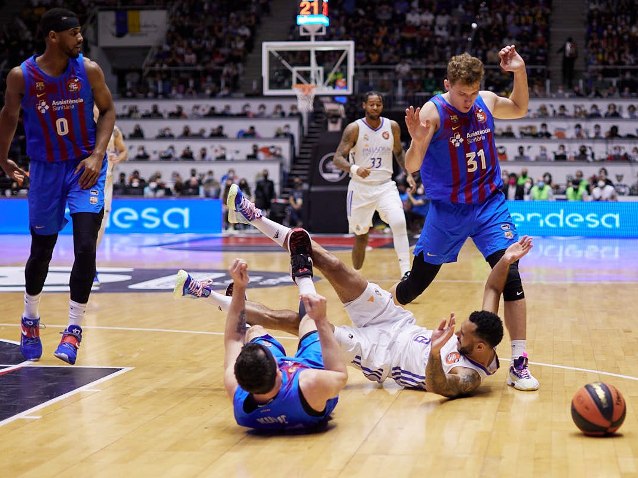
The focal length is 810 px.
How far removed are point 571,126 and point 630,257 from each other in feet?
40.3

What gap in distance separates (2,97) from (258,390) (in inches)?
1082

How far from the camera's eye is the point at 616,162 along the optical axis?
80.1ft

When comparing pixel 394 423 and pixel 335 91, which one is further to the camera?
pixel 335 91

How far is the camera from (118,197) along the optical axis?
74.8ft

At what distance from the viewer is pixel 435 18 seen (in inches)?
1218

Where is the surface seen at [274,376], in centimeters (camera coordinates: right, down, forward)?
(-21, 65, 386)

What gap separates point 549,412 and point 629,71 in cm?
2496

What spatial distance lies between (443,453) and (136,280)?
7.79m

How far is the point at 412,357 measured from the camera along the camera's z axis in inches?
196

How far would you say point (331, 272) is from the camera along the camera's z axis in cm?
509

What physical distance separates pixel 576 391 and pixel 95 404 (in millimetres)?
2893

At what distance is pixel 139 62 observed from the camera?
32974 millimetres

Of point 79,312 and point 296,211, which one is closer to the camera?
point 79,312

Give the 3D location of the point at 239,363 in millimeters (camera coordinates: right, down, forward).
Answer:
(-373, 585, 3829)

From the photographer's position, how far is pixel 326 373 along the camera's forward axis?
156 inches

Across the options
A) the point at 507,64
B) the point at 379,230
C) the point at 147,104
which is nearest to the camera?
the point at 507,64

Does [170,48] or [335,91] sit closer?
[335,91]

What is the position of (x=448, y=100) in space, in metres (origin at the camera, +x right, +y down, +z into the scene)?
(0.88, -0.95, 5.54)

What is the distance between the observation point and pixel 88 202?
5.75m

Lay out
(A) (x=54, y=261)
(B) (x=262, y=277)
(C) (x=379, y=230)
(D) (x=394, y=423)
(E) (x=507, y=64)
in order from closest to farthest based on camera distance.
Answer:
(D) (x=394, y=423)
(E) (x=507, y=64)
(B) (x=262, y=277)
(A) (x=54, y=261)
(C) (x=379, y=230)

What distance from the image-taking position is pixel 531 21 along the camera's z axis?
30289mm

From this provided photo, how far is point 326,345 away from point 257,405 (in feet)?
1.49
